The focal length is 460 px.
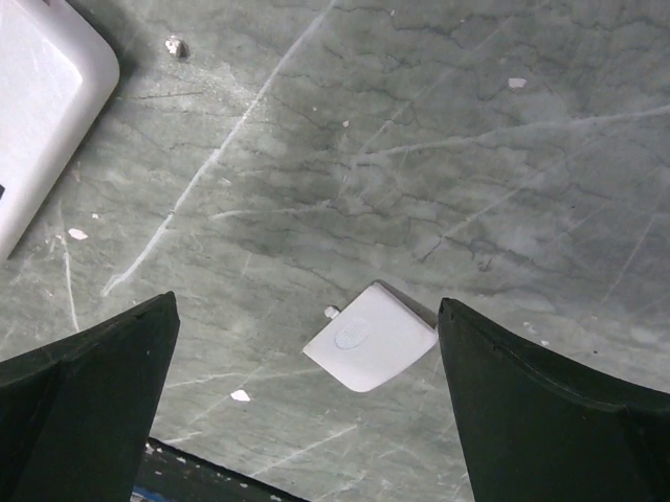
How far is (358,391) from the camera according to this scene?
19.5 centimetres

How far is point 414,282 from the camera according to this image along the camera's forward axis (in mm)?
165

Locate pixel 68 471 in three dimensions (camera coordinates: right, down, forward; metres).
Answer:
(-0.051, 0.043, 0.086)

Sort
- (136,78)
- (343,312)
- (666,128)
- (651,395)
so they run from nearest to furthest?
(651,395) → (666,128) → (136,78) → (343,312)

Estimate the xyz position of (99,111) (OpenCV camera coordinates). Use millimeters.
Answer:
(-80, -48, 151)

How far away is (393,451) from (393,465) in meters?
0.013

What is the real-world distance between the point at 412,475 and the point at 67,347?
193mm

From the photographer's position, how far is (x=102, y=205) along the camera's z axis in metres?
0.174

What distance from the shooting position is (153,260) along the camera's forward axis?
7.29 inches

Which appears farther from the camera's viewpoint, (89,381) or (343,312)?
(343,312)

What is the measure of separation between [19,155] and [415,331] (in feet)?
0.492

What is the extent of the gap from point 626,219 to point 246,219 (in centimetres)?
12.3

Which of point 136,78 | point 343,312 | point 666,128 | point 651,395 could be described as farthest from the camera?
point 343,312

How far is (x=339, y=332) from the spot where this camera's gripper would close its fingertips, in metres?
0.038

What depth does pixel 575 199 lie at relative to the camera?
0.137 m

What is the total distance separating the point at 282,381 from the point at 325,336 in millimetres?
42

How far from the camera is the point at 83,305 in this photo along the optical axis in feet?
0.691

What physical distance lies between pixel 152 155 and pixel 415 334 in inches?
4.55

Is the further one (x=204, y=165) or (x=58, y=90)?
(x=204, y=165)

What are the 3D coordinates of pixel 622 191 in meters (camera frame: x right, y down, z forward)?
(0.084, -0.017, 0.133)

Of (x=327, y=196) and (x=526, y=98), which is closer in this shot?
(x=526, y=98)

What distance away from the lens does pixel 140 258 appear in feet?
0.610

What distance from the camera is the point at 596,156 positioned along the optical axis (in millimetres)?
129

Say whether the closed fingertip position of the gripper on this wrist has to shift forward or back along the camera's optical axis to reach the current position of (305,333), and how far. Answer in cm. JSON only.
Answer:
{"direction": "forward", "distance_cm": 4.2}

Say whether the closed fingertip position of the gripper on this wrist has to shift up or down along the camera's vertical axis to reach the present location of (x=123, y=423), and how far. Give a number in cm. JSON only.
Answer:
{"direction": "down", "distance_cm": 2.4}

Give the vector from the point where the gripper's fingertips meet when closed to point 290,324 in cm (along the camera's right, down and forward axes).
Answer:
(-0.9, 1.3, 4.1)

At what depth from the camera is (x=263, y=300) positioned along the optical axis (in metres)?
0.185
